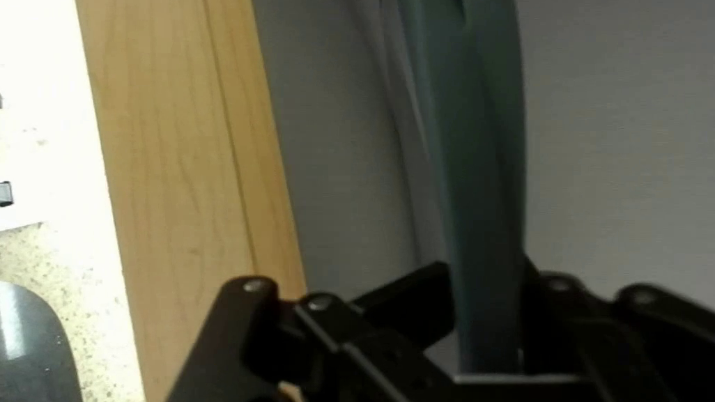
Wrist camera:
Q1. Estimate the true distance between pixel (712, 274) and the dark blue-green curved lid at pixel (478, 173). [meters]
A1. Best guess: 0.325 meters.

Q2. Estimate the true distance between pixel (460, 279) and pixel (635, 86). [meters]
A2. Best guess: 0.316 meters.

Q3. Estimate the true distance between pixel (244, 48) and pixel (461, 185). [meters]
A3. Best guess: 0.088 meters.

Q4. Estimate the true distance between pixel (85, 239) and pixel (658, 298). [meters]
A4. Best guess: 0.528 meters.

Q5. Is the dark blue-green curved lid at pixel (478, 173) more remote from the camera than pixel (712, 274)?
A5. No.

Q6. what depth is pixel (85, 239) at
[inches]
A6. The camera is 20.4 inches from pixel (85, 239).

